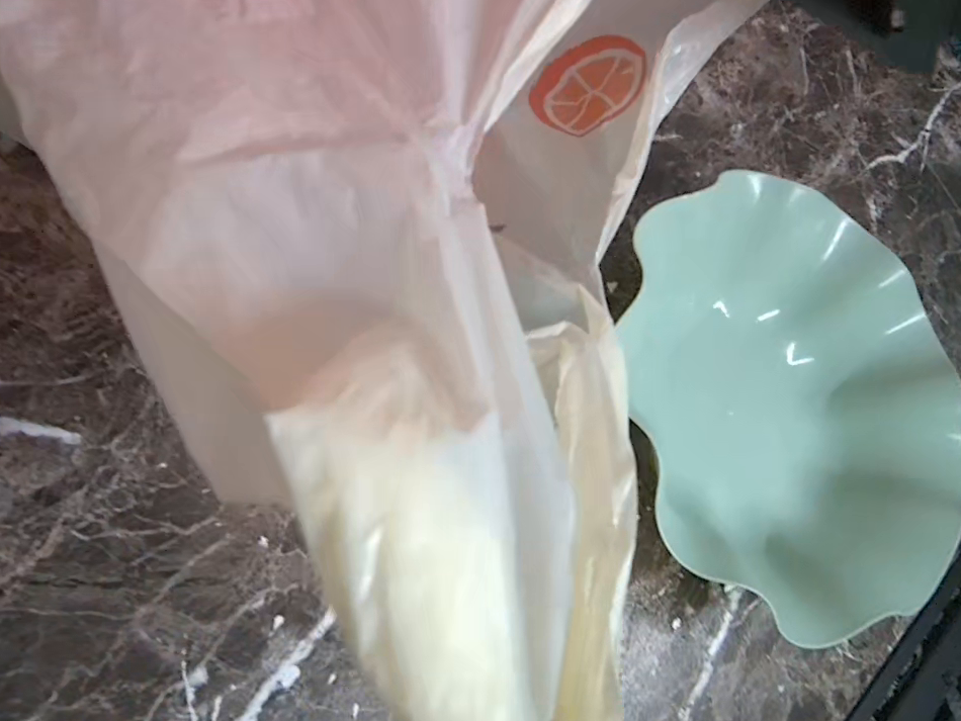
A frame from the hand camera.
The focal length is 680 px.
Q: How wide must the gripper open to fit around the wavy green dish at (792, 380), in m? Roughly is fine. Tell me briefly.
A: The breadth of the wavy green dish at (792, 380) is about 0.18 metres.
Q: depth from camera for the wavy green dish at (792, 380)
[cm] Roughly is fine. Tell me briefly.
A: Measured from the camera, the wavy green dish at (792, 380) is 41 centimetres away.
